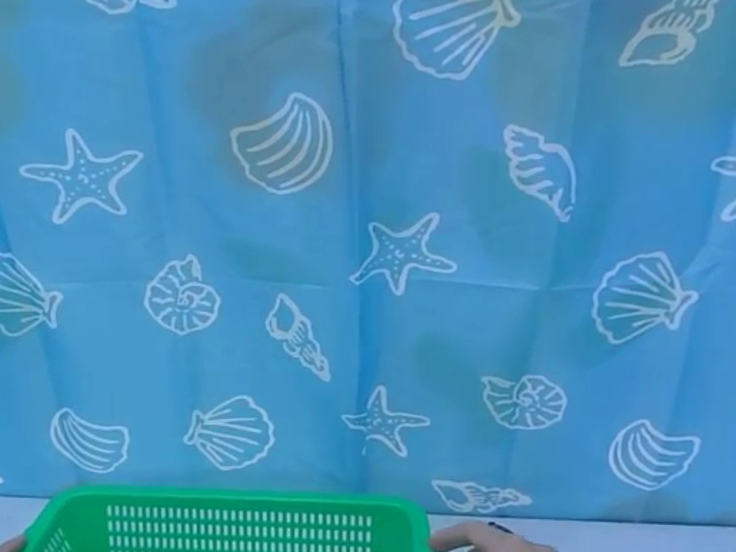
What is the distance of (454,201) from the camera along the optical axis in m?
0.651

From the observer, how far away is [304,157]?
626 mm

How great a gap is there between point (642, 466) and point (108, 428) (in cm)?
56.4

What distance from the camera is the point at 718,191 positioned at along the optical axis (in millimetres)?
659

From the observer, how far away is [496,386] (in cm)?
71.1

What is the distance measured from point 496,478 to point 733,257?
332mm

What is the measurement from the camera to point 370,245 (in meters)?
0.654

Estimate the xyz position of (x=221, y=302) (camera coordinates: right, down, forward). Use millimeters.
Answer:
(-146, 29, 693)

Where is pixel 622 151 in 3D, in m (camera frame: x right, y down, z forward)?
(0.213, -0.115, 0.631)

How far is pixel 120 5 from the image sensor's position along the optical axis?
580 mm

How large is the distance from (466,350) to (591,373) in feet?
0.407

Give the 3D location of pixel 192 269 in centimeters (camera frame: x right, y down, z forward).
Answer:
(-17.2, -0.7, 67.9)

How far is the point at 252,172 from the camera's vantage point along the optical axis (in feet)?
2.079

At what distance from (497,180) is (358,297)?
0.169 m

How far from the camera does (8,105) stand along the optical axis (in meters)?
0.596

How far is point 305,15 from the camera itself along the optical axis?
1.893ft

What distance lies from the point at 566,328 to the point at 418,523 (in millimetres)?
244
